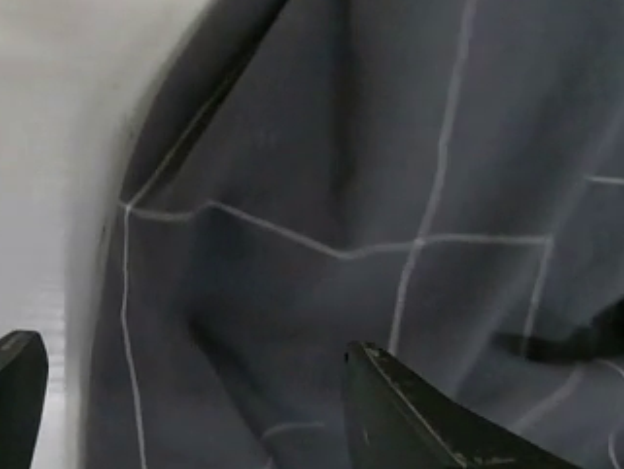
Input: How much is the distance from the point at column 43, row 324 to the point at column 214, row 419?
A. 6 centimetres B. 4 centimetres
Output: A
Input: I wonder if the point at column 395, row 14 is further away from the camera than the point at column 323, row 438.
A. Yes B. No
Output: B
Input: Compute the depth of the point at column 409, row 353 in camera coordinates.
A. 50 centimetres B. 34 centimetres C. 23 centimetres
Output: C
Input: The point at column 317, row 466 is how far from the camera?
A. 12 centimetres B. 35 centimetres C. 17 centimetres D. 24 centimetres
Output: D
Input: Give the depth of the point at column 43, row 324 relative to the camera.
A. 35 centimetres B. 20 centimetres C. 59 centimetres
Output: B
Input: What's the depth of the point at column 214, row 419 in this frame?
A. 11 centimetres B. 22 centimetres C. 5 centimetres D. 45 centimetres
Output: B
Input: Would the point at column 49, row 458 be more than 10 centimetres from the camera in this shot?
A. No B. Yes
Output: B
